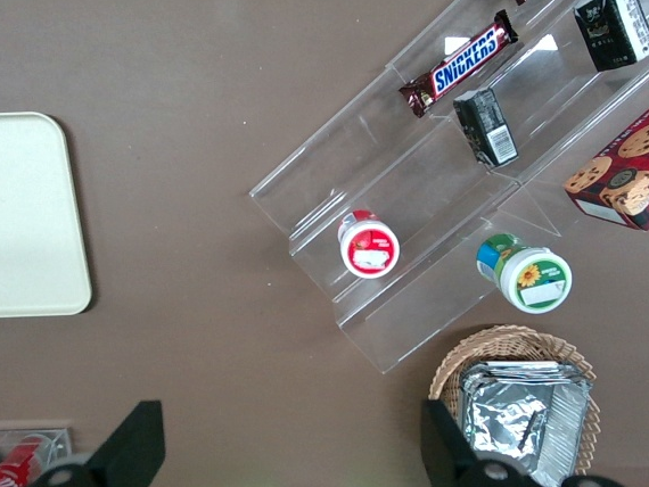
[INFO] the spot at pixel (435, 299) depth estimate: 55.2 cm
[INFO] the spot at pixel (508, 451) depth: 61.3 cm
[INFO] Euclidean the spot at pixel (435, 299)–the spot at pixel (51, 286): 49.2 cm
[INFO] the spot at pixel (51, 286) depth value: 59.0 cm
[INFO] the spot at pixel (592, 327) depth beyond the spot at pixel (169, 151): 8.4 cm
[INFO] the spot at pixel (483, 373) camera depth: 59.7 cm
